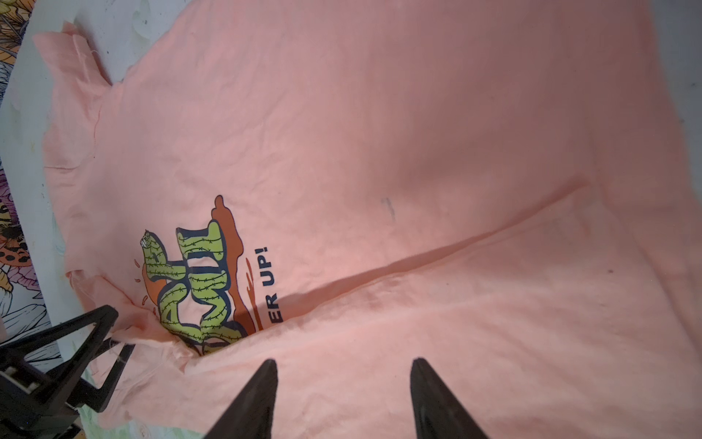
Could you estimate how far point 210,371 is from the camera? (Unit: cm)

27.0

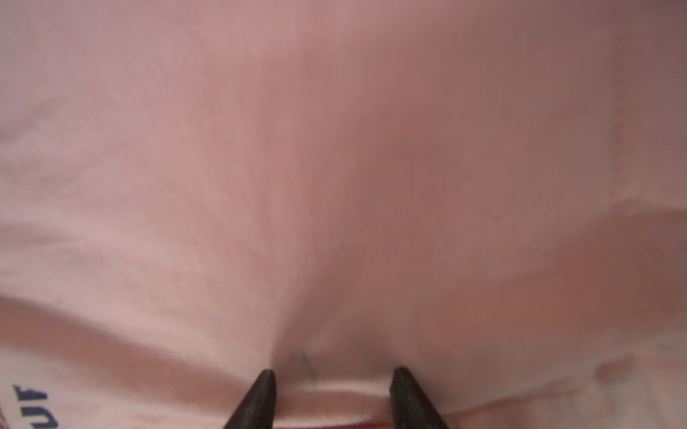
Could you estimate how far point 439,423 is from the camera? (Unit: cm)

6.7

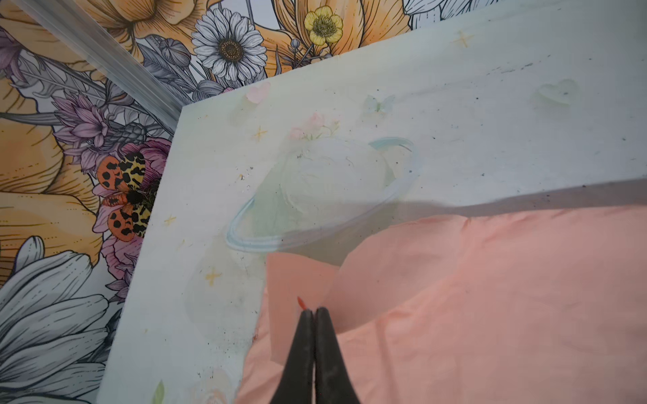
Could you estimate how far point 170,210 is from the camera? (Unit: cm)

37.9

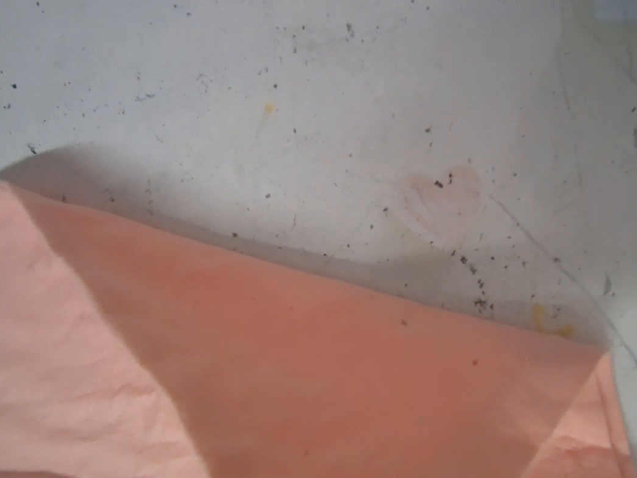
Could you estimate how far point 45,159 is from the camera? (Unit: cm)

23.2

